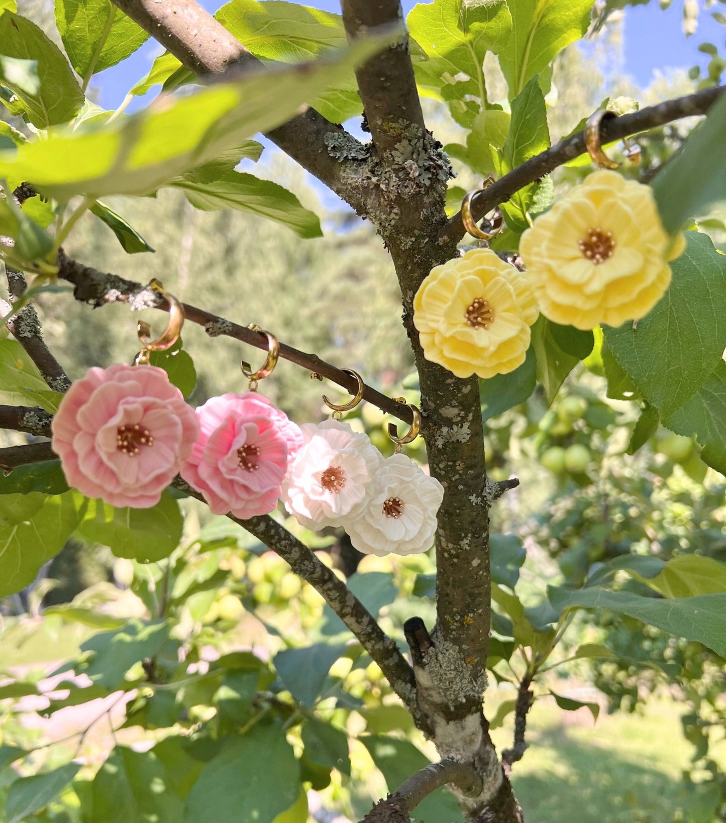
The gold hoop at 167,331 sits 8.3 inches from the camera.
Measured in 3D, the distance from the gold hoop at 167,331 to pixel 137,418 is 0.8 inches.
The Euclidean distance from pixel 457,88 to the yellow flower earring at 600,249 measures 5.8 inches.
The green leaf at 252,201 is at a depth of 11.7 inches.
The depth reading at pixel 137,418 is 7.9 inches.
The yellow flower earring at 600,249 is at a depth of 7.7 inches.
